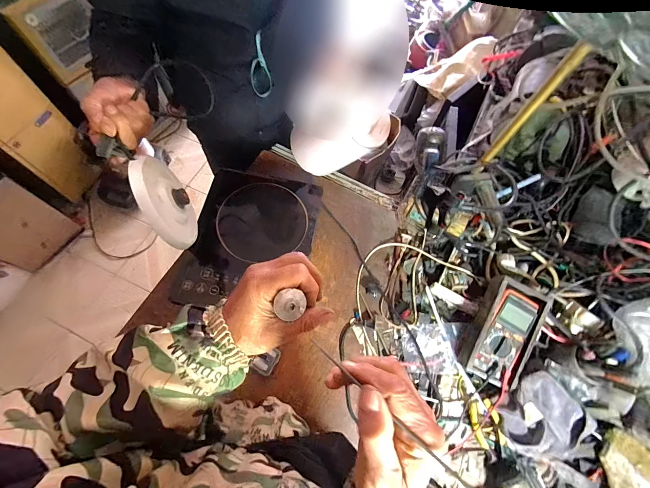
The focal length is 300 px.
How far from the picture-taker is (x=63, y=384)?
0.295 m

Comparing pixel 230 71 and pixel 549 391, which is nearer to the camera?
pixel 549 391

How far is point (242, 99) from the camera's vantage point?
32.12 inches

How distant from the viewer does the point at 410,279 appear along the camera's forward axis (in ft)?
2.404

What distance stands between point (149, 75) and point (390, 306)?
26.09 inches

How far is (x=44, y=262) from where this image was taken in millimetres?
1471

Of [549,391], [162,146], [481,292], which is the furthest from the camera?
[162,146]

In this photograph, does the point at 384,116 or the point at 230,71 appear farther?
the point at 230,71

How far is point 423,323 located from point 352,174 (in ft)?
3.211

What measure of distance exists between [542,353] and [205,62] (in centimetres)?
105.3

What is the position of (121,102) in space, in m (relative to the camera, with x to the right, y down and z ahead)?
(-0.320, -0.223, 0.469)

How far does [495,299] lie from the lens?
2.024 feet

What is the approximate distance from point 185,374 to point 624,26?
87.7cm

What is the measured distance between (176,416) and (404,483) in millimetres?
210

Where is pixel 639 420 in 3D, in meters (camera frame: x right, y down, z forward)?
(0.608, 0.342, 0.576)

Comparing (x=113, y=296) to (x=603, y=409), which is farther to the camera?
(x=113, y=296)

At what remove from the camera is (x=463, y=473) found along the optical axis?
1.881 feet

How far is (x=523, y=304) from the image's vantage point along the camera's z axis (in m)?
0.633

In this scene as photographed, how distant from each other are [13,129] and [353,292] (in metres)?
1.579

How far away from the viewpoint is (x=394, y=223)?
80.0cm

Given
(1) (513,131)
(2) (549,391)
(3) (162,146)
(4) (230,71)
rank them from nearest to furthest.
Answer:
(1) (513,131) < (2) (549,391) < (4) (230,71) < (3) (162,146)

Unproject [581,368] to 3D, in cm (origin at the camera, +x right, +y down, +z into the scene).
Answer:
(51.2, 24.7, 59.3)

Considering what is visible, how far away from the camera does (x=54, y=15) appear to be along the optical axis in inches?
46.85
